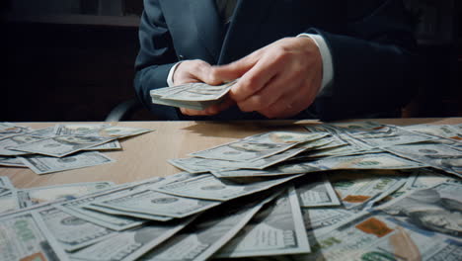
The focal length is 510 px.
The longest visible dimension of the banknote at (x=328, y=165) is 163 millimeters.
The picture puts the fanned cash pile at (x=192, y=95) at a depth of 520 millimeters.
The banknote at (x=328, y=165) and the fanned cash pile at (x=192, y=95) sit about 187 millimeters from each other.
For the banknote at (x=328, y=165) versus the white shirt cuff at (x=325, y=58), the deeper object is the white shirt cuff.
